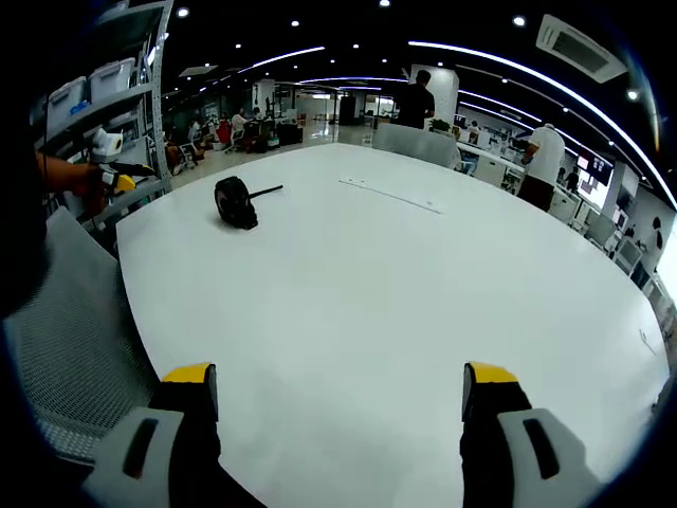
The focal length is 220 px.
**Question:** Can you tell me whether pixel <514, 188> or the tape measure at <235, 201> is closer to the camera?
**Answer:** tape measure at <235, 201>

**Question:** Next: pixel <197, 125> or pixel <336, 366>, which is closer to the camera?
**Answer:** pixel <336, 366>

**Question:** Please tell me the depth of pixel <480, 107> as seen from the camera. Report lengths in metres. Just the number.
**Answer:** 4.01

